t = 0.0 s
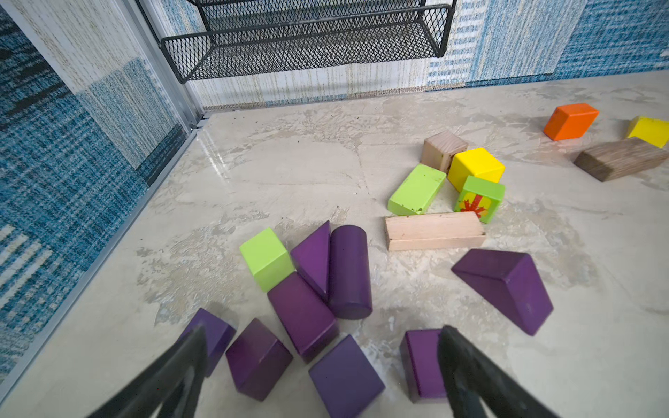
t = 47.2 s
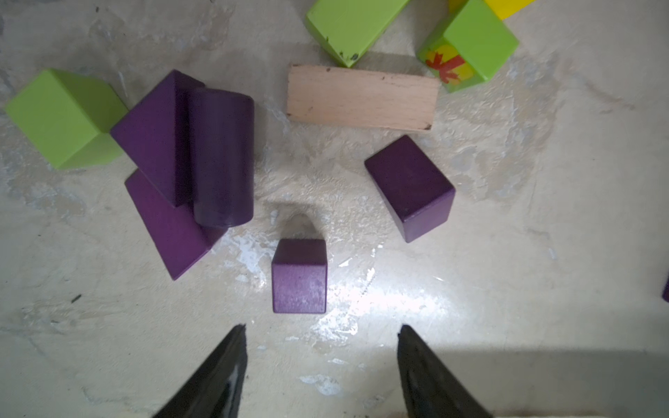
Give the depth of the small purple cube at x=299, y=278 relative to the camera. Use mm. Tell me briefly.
Its depth is about 122 millimeters.
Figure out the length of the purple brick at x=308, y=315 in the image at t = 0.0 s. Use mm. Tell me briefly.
About 58 millimeters.
